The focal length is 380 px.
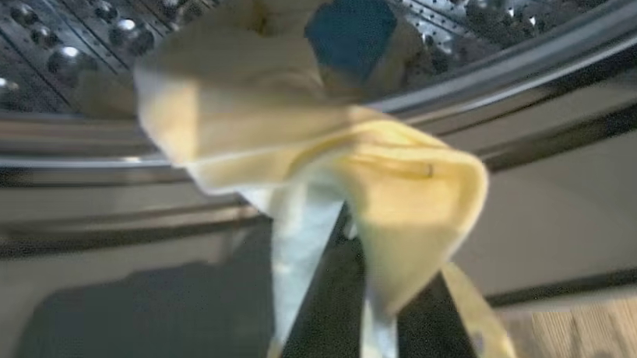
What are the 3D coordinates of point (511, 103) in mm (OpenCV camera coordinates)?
(73, -28, 133)

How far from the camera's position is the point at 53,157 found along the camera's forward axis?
0.484 feet

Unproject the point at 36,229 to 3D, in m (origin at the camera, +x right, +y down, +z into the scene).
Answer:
(-0.092, 0.016, 0.141)

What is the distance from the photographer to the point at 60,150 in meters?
0.148

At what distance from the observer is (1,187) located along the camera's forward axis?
0.140 metres

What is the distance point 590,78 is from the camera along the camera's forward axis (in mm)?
116

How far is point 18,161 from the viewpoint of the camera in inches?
5.64

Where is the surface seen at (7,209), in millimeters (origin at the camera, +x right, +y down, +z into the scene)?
(-101, 10, 139)

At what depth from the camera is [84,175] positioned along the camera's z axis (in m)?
0.149

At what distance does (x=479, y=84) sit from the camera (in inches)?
5.53

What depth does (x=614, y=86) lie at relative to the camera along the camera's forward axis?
11.1 centimetres

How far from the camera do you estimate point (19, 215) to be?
140mm
